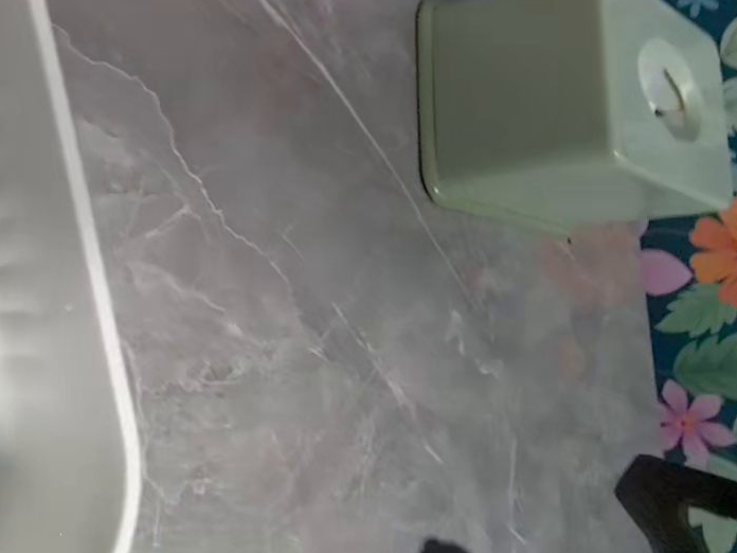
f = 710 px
**Question:** Need to know the nearer one: the point at x=162, y=228 or the point at x=57, y=500.
**Answer:** point at x=57, y=500

**Question:** Next: the point at x=68, y=391 or the point at x=626, y=306, which is closer to the camera?
**Answer:** point at x=68, y=391

**Question:** Tell me the distance from the viewpoint to the point at x=632, y=549. Give it in cm. Digits only.
**Answer:** 69.4

**Question:** What's the camera depth reading for the point at x=531, y=469 (cm)? Digits only.
**Answer:** 57.0

**Question:** Guess how far the point at x=123, y=495 is from the lens. Give it in cm. Digits only.
**Answer:** 21.2

